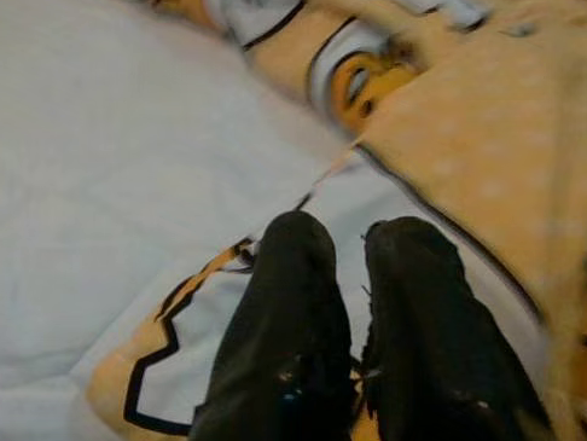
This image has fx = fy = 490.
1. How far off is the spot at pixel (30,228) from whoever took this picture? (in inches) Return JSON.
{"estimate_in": 12}
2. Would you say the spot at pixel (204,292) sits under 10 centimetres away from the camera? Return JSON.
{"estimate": false}
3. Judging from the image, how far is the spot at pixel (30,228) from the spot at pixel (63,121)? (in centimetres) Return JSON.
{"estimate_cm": 12}
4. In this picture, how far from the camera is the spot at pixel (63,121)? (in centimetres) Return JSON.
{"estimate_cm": 40}
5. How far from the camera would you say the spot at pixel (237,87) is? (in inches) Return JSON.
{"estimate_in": 16}
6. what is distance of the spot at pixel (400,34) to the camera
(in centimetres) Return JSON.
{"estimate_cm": 36}
